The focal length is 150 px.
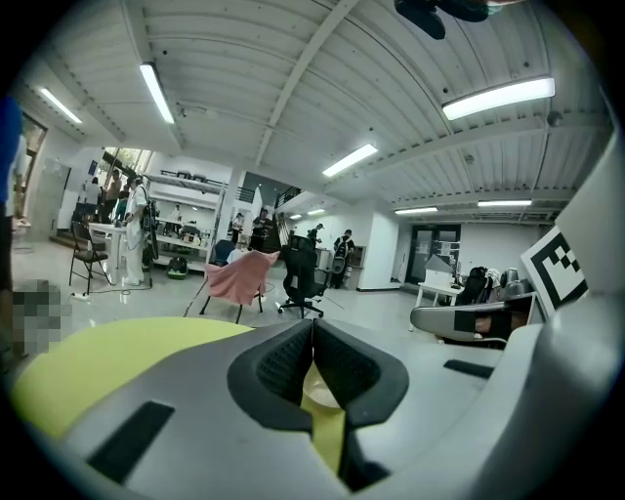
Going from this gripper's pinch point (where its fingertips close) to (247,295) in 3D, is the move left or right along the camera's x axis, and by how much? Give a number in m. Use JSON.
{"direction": "left", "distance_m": 0.659}

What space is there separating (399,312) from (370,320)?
3.426 ft

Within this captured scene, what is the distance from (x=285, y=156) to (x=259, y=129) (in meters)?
0.954

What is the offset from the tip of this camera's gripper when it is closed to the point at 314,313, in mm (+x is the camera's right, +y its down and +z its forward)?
(73, 999, 2065)

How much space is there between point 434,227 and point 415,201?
193.7 cm

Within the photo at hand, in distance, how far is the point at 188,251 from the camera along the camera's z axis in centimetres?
308.1

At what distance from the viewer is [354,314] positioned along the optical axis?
2.372 meters

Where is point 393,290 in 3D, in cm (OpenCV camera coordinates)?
(301.0, 160.6, 482.6)

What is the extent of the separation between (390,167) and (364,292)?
3.322m

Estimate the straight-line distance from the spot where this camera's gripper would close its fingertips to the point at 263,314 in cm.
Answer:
200.0

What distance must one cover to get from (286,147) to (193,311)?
3.260 metres

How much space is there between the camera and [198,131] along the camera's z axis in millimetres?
2156

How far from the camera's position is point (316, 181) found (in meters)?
4.151

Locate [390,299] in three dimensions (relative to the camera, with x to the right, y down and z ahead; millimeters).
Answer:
(2224, 1474, 3680)

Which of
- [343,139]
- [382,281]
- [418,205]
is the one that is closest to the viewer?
[343,139]

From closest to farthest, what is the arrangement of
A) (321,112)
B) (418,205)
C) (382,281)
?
(321,112) → (418,205) → (382,281)

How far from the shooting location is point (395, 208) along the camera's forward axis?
14.318ft

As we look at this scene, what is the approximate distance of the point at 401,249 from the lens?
540.2cm

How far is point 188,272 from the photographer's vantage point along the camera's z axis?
2588 millimetres

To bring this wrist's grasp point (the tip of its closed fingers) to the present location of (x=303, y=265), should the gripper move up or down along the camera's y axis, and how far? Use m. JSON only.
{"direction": "down", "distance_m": 0.178}

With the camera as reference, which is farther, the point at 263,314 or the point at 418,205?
the point at 418,205

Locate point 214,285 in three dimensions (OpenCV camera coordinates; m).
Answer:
(-1.035, 0.430, 1.422)

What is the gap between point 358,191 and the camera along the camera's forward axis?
4.234 metres

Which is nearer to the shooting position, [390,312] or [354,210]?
[390,312]

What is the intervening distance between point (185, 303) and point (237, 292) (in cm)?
93.9

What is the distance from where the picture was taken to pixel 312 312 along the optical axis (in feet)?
7.200

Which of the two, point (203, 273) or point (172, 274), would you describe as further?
point (203, 273)
